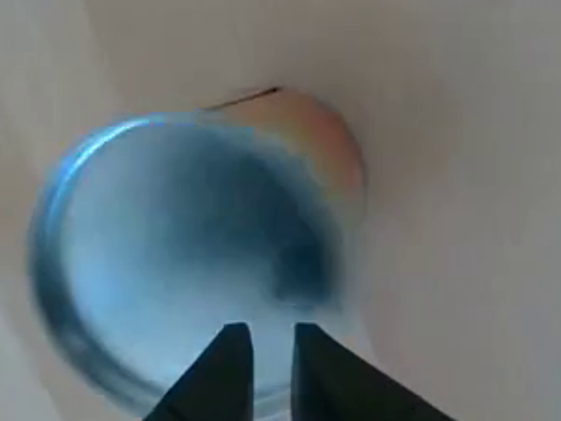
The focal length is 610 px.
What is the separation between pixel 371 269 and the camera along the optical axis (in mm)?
217

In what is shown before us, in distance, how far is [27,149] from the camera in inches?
9.16

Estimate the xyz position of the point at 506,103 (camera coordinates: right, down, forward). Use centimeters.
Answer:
(6.9, -3.3, 19.5)

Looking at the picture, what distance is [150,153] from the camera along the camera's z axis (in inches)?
4.76

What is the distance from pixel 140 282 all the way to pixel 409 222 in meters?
0.111

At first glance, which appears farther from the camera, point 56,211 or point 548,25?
point 548,25

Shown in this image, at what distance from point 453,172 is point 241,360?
0.138 m

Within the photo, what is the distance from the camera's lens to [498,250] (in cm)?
20.7

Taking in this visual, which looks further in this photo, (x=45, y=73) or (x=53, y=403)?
(x=53, y=403)

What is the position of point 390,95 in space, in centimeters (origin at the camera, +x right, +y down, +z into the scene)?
(3.5, -3.7, 20.1)

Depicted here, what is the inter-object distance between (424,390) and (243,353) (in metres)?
0.155

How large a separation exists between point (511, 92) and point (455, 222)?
0.044m

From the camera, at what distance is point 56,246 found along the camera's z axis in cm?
12.6

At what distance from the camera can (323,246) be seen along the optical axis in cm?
12.5

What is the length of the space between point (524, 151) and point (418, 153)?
0.104ft

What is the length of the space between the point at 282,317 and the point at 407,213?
9.5 cm

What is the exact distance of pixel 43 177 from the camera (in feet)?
0.768

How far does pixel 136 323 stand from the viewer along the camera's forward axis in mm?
129

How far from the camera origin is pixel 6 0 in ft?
0.719

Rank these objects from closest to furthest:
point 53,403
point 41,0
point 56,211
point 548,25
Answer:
point 56,211 < point 548,25 < point 41,0 < point 53,403

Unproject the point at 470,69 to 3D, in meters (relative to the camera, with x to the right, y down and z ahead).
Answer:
(0.058, -0.043, 0.195)

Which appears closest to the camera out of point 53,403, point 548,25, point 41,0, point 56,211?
point 56,211

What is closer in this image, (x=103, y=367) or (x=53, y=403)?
(x=103, y=367)
